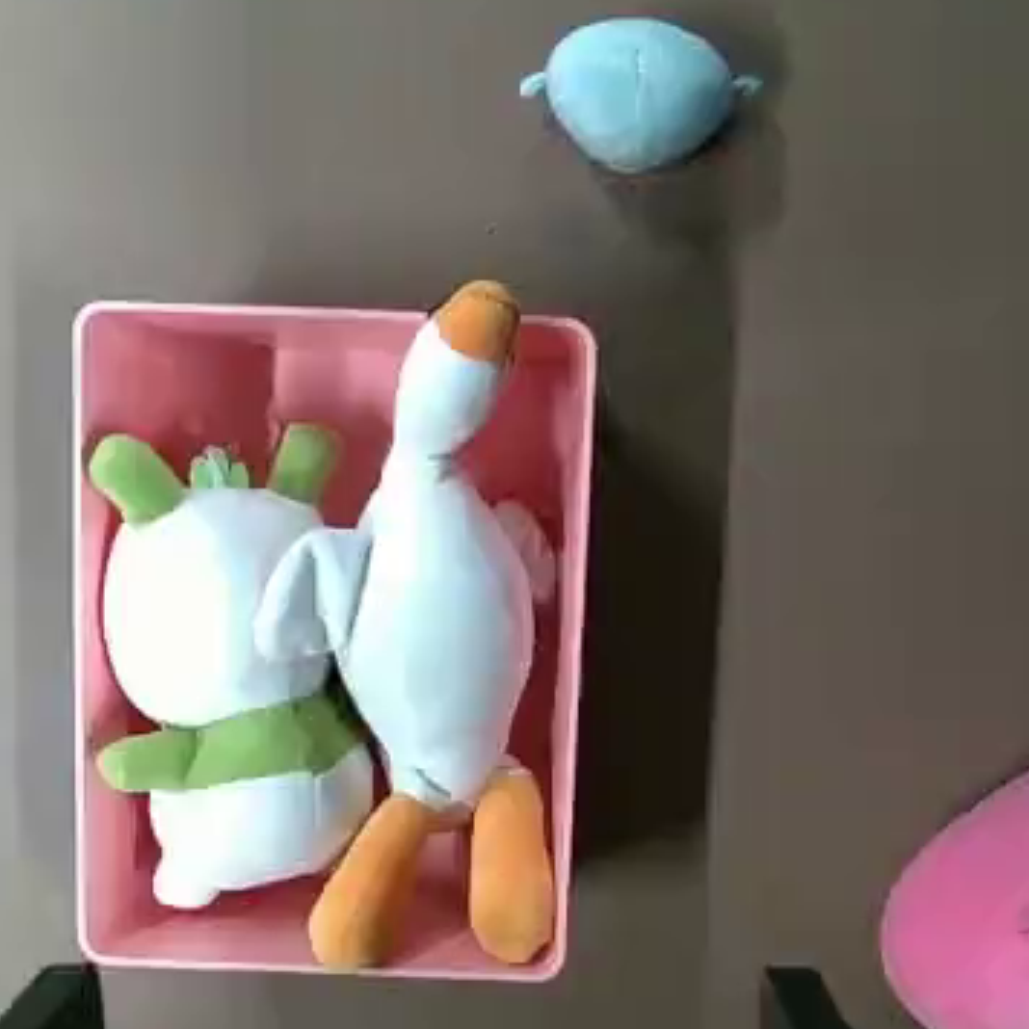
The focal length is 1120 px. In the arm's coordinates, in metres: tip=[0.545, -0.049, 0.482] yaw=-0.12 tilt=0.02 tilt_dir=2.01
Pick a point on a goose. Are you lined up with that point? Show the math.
Goose: at (437, 611)
Going straight down, the gripper lands at: (494, 616)
Offset right in the image ≈ -0.027 m
Offset up in the image ≈ 0.005 m
Image right, in the arm's axes = (cos(yaw), sin(yaw)) = (cos(-0.12), sin(-0.12)) = (0.993, -0.120)
Image up, in the arm's axes = (-sin(yaw), cos(yaw)) = (0.120, 0.993)
Move = offset right × image right + offset up × image up = -0.027 × (0.993, -0.120) + 0.005 × (0.120, 0.993) = (-0.026, 0.008) m
Goal = tip + move = (0.545, -0.049) + (-0.026, 0.008) = (0.519, -0.041) m
Distance to move = √((-0.026)² + 0.008²) = 0.027 m
Lined up (within 0.02 m)? 0.027 ≥ 0.02, so no
